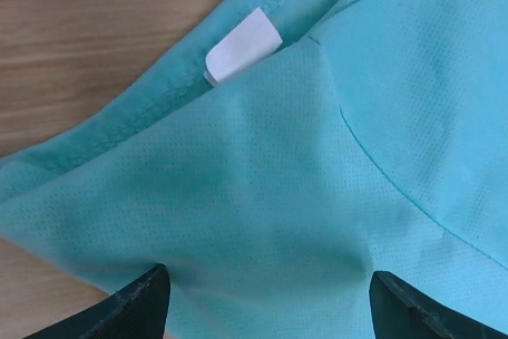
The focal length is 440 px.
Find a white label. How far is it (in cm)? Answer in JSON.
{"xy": [253, 41], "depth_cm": 14.5}
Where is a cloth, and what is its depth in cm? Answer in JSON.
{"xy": [436, 134], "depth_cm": 16.7}
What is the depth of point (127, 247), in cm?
14.3
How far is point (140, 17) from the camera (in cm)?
13.9
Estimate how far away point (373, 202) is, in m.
0.17
